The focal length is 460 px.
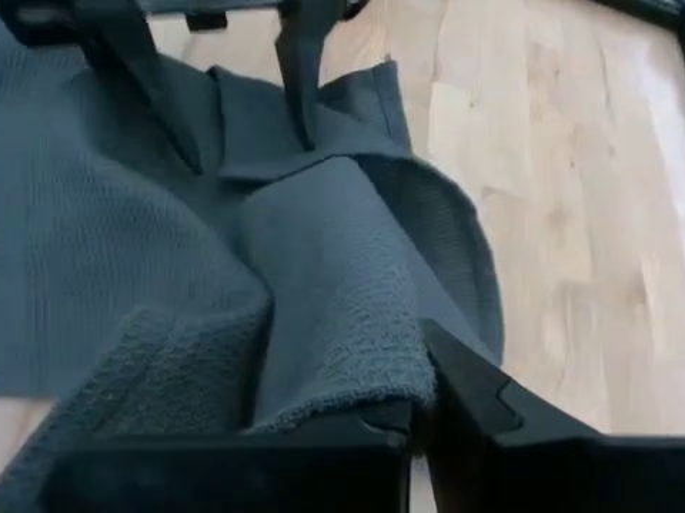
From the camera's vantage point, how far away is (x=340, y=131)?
10.37 inches

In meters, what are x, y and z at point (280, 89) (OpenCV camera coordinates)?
(-0.036, -0.099, 0.277)

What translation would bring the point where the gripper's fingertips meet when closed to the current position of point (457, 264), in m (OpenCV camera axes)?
(0.046, -0.015, 0.147)

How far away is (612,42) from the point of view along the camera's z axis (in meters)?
0.488

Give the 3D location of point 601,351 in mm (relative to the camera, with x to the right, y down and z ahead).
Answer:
(182, 67, 313)

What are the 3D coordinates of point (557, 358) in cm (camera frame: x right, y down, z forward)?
(14.5, 6.9, 30.3)

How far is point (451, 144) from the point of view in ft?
1.201

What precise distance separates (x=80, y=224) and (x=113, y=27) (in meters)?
0.097

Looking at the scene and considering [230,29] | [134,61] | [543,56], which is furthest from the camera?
[543,56]

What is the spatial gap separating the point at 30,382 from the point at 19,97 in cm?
15.2

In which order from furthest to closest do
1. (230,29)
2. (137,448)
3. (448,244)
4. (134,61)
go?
(230,29) > (448,244) > (134,61) > (137,448)

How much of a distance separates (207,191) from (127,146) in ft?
0.165

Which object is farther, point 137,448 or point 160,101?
point 160,101

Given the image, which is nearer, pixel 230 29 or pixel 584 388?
pixel 584 388

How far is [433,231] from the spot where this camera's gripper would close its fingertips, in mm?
158

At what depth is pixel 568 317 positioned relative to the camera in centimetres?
31.9

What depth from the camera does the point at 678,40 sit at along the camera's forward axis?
0.523 m

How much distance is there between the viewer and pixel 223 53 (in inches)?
13.98

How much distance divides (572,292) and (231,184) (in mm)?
249

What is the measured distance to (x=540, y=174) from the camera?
14.73 inches

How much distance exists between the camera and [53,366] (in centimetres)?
23.3

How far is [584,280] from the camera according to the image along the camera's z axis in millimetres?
336

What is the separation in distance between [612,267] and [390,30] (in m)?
0.276

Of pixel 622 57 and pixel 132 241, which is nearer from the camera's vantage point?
pixel 132 241

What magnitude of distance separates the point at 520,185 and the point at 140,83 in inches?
10.91

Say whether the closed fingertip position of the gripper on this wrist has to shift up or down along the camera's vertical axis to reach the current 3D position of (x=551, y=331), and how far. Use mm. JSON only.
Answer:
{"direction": "down", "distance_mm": 33}

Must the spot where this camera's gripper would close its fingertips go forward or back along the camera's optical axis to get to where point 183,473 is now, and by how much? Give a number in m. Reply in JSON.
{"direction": "back", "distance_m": 0.072}
